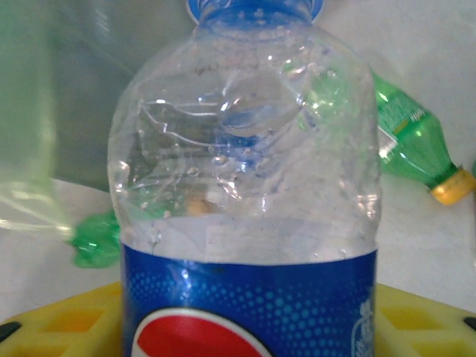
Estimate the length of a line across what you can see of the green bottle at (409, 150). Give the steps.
Physical span ≈ 5.5 cm
Edges: (392, 173), (435, 117)
Apparent span = √((435 - 392)² + (173 - 117)²) = 71 px
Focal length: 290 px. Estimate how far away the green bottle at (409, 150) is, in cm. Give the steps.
Depth = focal length · physical span / apparent span = 290 · 5.5 / 71 = 22.5 cm
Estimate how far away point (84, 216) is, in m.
0.392
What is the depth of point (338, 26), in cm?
34.5
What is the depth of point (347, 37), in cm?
33.4
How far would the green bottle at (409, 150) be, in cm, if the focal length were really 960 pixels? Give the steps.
Depth = focal length · physical span / apparent span = 960 · 5.5 / 71 = 74.4 cm
